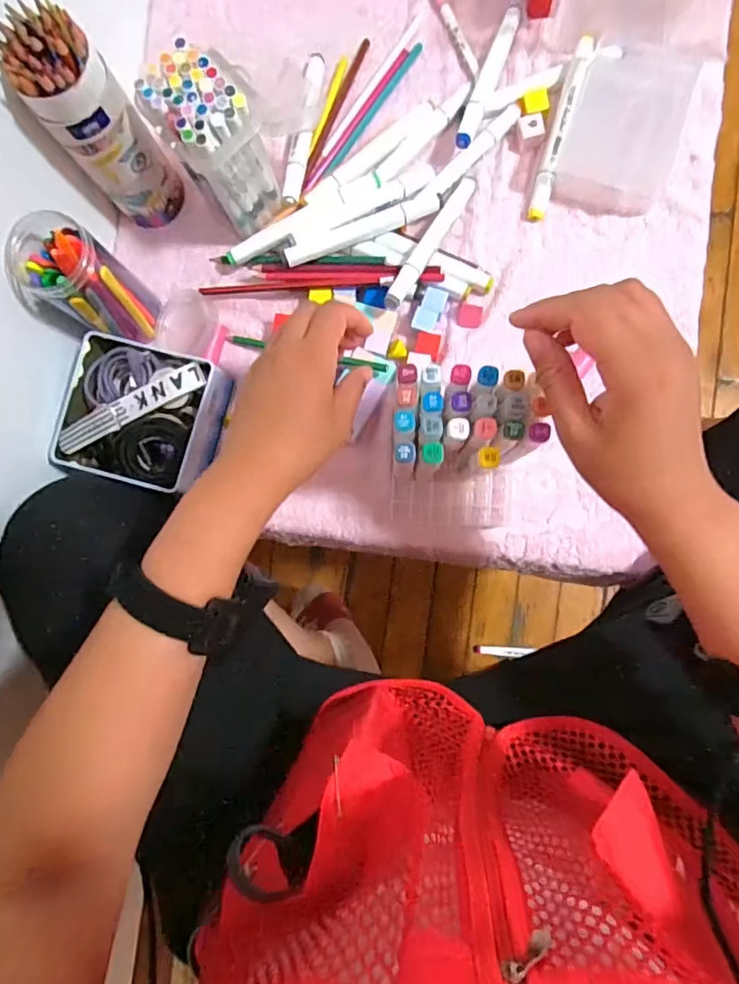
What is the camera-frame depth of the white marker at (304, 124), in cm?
51.1
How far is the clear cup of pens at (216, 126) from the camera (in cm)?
45.7
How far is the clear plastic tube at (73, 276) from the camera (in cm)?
45.8
